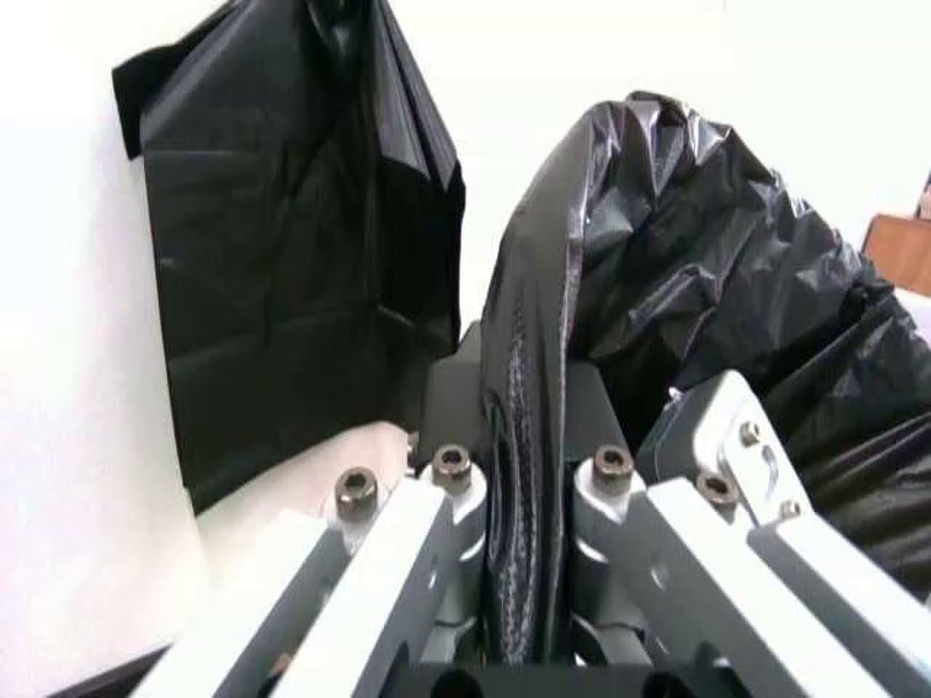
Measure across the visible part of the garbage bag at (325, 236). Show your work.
True size: about 25.1 cm
Edge pixels: (156, 266), (461, 213)
Size in the image = sqrt((461 - 156)^2 + (266 - 213)^2) = 310 px
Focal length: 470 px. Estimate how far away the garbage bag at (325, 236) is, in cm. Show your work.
Distance from the camera = focal length * true size / size in the image = 470 * 25.1 / 310 = 38.1 cm
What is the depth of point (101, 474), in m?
0.41
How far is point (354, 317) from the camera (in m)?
0.50
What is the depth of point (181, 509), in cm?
46.3
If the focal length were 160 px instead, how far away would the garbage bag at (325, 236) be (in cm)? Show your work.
Distance from the camera = focal length * true size / size in the image = 160 * 25.1 / 310 = 13.0 cm
